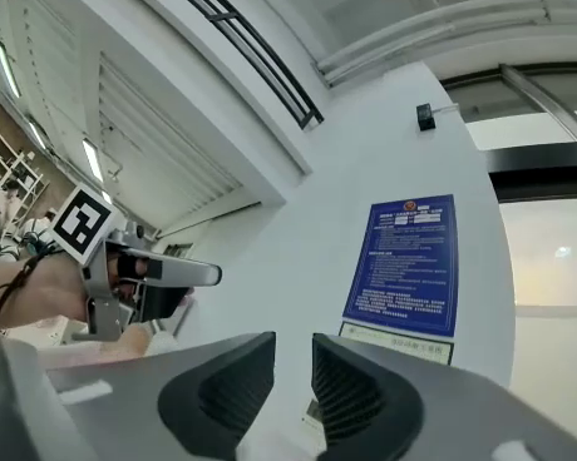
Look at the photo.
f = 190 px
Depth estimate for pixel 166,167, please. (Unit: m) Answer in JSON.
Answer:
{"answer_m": 1.99}
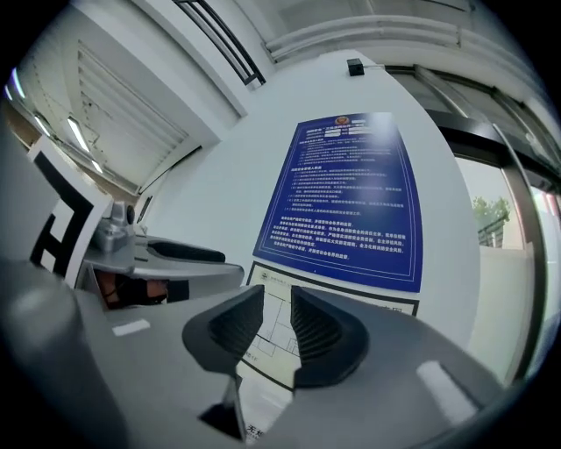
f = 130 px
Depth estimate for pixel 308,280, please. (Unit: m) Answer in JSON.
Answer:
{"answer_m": 0.21}
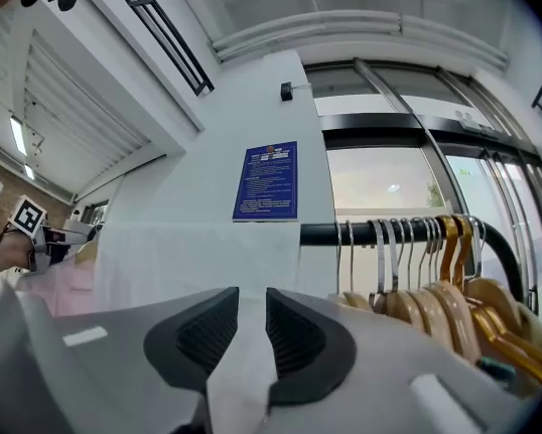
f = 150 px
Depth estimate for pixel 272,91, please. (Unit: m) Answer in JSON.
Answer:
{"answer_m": 1.10}
